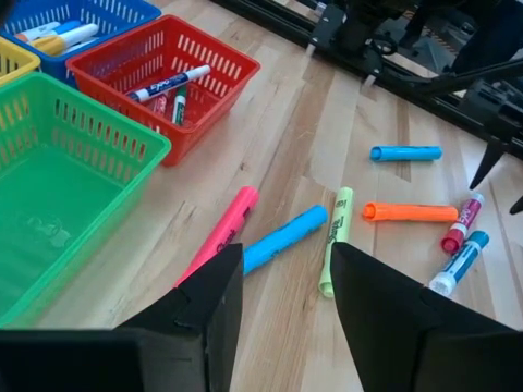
Q1. Reading the picture upward from its lower edge, which comes last, the pink marker at (230,223) or the green marker at (180,101)?
A1. the green marker

Q2. Facing the camera, which way do I nudge the blue marker at (305,223) so it gets nearer the green marker at (180,101), my left or right?
A2. right

Q3. If this shot were printed on clear film and looked at from the back, would the orange marker at (380,211) appear on the left or right of the pink marker at (230,223)?
A3. left

Q4. Sweeping your gaze from the left side of the picture, which of the blue marker at (305,223) or the green marker at (180,101) would you notice earlier?
A4. the green marker

